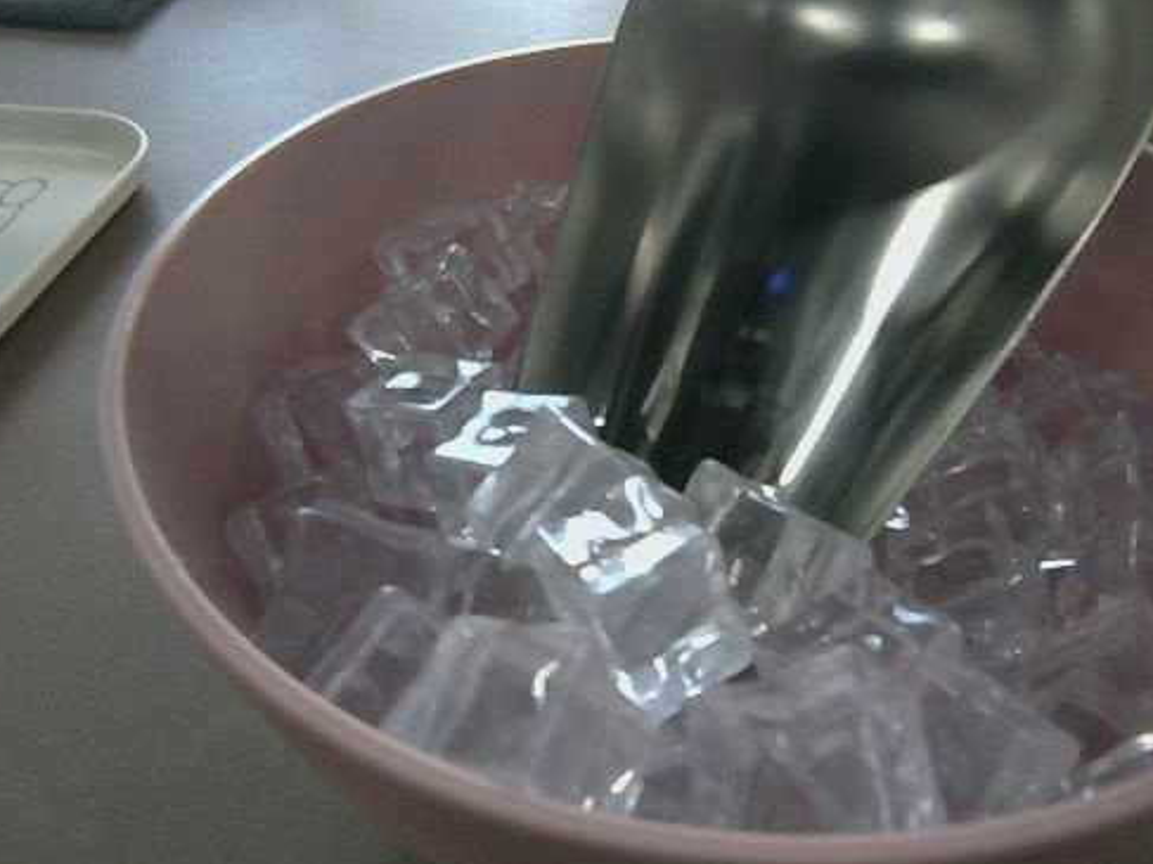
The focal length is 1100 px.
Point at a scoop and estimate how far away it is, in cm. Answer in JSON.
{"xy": [879, 95], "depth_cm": 18.0}
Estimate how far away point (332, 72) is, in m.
0.46
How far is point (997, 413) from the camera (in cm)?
21.7
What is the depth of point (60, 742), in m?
0.22
